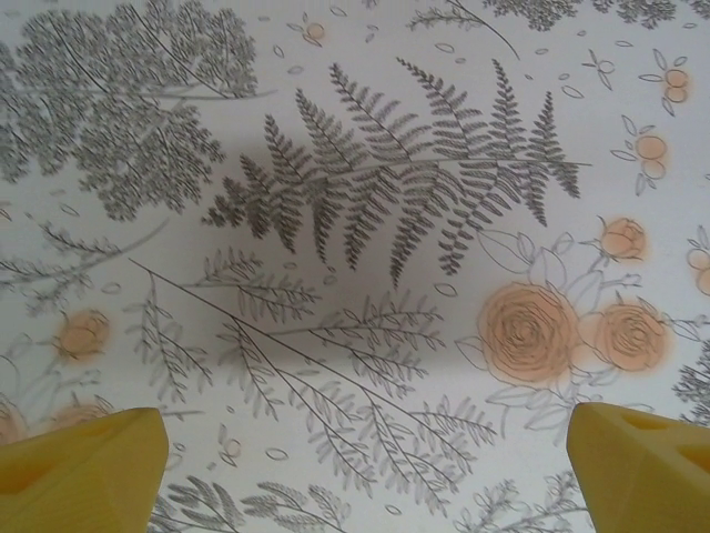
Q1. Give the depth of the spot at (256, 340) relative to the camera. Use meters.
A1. 0.169 meters

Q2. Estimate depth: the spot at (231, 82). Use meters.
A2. 0.190 meters

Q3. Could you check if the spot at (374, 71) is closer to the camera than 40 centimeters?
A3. Yes

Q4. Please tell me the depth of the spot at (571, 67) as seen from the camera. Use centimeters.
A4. 19.3 centimeters

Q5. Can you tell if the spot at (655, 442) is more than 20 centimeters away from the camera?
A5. No

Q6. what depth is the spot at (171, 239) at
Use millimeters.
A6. 176 millimeters

